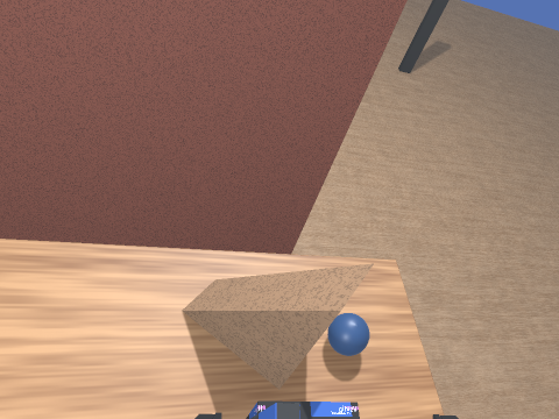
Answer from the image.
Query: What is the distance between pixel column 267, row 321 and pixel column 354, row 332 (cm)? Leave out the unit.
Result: 10
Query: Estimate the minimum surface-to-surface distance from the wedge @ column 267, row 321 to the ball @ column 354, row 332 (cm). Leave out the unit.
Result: 2
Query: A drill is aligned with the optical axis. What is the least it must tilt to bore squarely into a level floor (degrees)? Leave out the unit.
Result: 43
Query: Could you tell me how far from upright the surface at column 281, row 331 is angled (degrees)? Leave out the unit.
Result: 0
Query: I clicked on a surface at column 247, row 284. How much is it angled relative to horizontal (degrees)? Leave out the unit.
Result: 54
